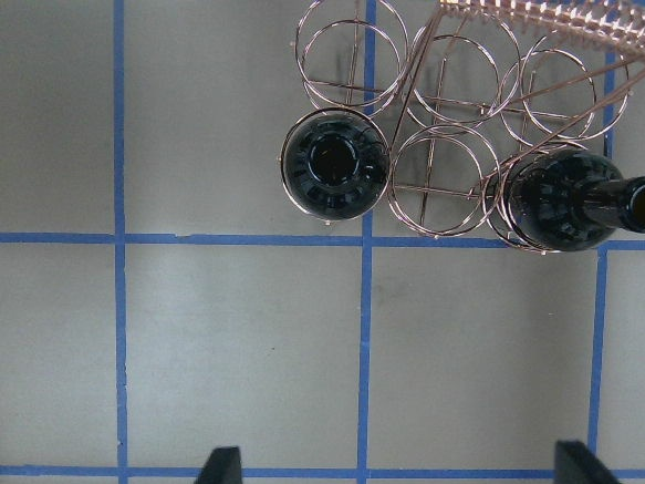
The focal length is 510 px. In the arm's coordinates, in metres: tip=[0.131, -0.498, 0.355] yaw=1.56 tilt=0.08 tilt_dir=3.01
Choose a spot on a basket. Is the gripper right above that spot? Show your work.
Basket: at (553, 17)
Going straight down, the gripper lands at: (366, 317)
Error right in the image ≈ 0.061 m
Error up in the image ≈ 0.147 m
Image right, in the arm's axes = (cos(yaw), sin(yaw)) = (cos(1.56), sin(1.56)) = (0.011, 1.000)
Image up, in the arm's axes = (-sin(yaw), cos(yaw)) = (-1.000, 0.011)
Move = error right × image right + error up × image up = 0.061 × (0.011, 1.000) + 0.147 × (-1.000, 0.011) = (-0.146, 0.063) m
New position = tip + move = (0.131, -0.498) + (-0.146, 0.063) = (-0.015, -0.435) m
Distance to move = √((-0.146)² + 0.063²) = 0.159 m
Lined up (within 0.02 m)? 0.159 ≥ 0.02, so no
